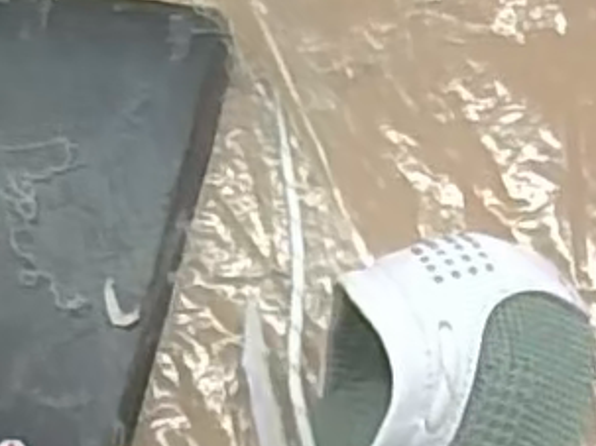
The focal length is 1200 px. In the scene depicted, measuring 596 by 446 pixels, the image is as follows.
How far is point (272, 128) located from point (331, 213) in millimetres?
38

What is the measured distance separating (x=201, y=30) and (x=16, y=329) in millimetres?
118

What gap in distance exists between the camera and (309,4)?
0.42m

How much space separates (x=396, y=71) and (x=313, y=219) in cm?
6.2

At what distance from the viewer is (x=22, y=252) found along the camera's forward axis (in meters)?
0.36

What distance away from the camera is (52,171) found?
37.3 centimetres

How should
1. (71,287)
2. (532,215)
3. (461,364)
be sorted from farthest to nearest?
1. (532,215)
2. (71,287)
3. (461,364)

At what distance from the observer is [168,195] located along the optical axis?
14.84 inches

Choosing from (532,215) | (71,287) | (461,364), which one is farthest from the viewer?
(532,215)

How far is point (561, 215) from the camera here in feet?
1.31

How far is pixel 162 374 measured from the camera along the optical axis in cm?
37.6

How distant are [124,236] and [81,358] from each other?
4.1 centimetres

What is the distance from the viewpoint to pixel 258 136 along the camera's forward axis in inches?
16.12

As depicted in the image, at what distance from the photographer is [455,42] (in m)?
0.42

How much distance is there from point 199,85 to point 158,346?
86 mm

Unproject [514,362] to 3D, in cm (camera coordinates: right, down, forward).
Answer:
(5.5, 3.6, 31.9)

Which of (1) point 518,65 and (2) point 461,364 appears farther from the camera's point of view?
(1) point 518,65

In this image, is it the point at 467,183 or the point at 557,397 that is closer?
the point at 557,397

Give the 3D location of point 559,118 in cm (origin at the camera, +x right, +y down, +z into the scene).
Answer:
(8.8, -3.5, 41.3)

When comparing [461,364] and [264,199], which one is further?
[264,199]

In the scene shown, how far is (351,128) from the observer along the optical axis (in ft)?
1.32

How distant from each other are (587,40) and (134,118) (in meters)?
0.16

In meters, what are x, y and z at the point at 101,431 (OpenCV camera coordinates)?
(-0.057, 0.060, 0.347)
